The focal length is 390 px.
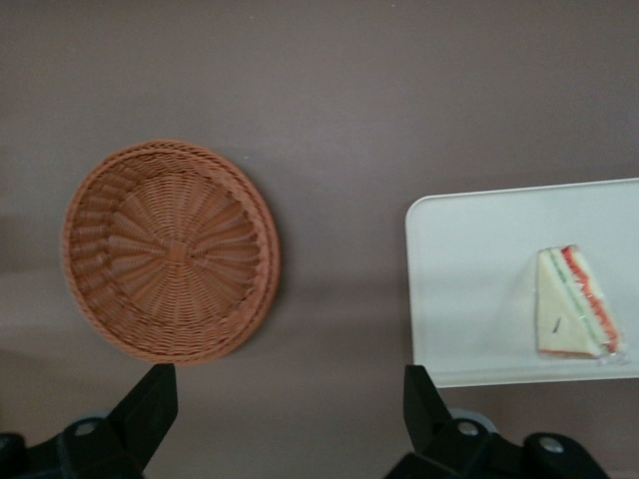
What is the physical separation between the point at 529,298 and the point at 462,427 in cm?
48.3

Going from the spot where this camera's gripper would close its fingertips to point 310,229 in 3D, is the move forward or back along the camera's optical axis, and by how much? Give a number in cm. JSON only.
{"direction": "forward", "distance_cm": 36.8}

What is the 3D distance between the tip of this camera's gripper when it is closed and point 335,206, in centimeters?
37.8

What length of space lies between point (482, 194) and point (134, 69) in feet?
1.634

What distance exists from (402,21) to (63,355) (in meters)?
0.678

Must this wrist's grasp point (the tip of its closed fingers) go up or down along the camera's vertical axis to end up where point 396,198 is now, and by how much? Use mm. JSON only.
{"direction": "up", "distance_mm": 115}

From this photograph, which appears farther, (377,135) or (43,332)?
(43,332)

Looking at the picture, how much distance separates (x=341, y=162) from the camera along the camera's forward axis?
0.518 metres

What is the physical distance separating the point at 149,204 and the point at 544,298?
54.5cm

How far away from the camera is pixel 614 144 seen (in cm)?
49.0

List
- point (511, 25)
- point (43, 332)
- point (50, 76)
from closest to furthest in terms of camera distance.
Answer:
point (511, 25) → point (50, 76) → point (43, 332)

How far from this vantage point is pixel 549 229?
50.7 centimetres

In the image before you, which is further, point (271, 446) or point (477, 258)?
point (271, 446)

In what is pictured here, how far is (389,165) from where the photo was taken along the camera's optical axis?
0.514 m

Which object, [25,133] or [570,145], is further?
[25,133]

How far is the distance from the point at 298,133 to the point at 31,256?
434mm

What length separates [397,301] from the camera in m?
0.535

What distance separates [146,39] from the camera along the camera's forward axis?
519 mm

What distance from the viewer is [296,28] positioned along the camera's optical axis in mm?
503

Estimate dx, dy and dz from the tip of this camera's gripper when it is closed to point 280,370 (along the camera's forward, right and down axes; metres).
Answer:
(0.395, -0.049, 0.129)

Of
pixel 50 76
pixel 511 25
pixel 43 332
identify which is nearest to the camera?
pixel 511 25

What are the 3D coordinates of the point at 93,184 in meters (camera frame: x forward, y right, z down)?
(0.493, -0.293, -0.078)

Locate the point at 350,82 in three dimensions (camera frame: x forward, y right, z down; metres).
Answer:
(0.506, 0.038, -0.213)

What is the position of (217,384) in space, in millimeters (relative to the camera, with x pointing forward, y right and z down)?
(568, -155, 206)

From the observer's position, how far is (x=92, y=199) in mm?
505

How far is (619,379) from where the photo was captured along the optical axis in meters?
0.524

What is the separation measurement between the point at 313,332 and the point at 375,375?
0.108 m
